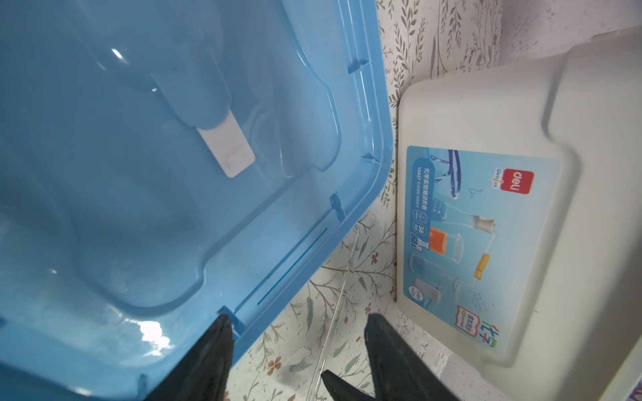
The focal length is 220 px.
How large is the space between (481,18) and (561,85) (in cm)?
25.5

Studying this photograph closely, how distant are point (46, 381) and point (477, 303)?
0.954ft

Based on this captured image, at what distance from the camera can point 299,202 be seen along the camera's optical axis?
15.4 cm

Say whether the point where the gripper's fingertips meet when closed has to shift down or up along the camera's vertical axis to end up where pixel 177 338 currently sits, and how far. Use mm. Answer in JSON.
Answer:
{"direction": "down", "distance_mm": 20}

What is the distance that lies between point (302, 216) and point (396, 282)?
0.709 ft

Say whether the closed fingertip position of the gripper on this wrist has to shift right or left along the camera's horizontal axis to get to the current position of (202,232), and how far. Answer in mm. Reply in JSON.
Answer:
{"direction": "left", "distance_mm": 50}

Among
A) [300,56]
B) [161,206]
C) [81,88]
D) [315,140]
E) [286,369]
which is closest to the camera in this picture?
[81,88]

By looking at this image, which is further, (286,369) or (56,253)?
(286,369)

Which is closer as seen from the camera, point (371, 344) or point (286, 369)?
point (371, 344)

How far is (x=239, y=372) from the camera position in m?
0.161

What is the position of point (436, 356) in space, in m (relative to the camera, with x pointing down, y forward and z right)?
(0.377, 0.571, 0.343)

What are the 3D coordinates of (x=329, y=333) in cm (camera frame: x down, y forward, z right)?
(12.7, 22.5, 2.7)

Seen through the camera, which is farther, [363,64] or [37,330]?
[363,64]

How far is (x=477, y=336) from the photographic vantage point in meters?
0.218

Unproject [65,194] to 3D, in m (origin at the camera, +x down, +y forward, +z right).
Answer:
(-0.001, 0.082, -0.086)

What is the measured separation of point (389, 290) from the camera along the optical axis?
29.6cm

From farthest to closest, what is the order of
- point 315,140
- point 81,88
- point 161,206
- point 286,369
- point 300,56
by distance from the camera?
point 286,369 → point 315,140 → point 300,56 → point 161,206 → point 81,88

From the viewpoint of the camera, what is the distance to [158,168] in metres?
0.098

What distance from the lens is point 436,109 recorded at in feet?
0.594

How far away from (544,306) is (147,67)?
27.7 centimetres

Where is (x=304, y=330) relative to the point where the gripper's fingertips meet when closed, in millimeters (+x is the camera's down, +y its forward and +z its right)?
(58, 104, 3)

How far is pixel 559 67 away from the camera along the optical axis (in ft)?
0.414

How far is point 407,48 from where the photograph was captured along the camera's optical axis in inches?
8.11

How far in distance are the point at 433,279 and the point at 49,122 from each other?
296 mm

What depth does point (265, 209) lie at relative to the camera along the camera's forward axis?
13.7 centimetres

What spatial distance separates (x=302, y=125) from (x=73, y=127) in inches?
4.10

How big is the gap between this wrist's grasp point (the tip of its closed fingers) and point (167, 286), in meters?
0.068
